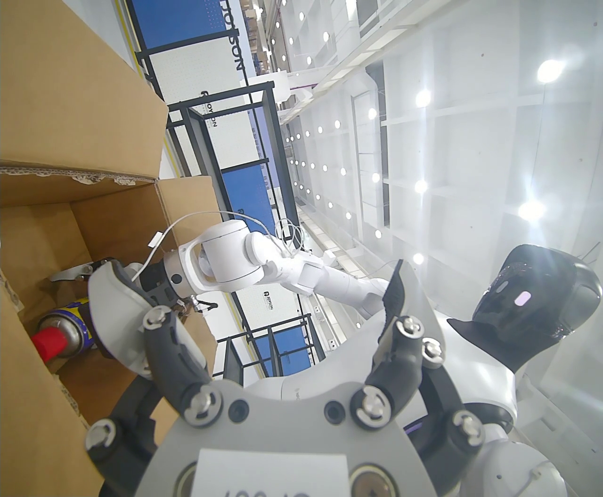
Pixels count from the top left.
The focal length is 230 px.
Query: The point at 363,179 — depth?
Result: 6.89 metres.
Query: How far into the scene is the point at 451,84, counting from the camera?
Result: 4.07 metres.
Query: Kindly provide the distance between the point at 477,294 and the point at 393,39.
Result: 5.83 metres.
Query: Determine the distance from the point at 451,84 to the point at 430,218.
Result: 2.66 metres.
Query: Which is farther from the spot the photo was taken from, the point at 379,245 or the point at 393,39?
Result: The point at 379,245.
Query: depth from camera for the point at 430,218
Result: 5.14 metres.
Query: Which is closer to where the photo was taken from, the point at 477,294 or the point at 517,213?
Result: The point at 517,213.
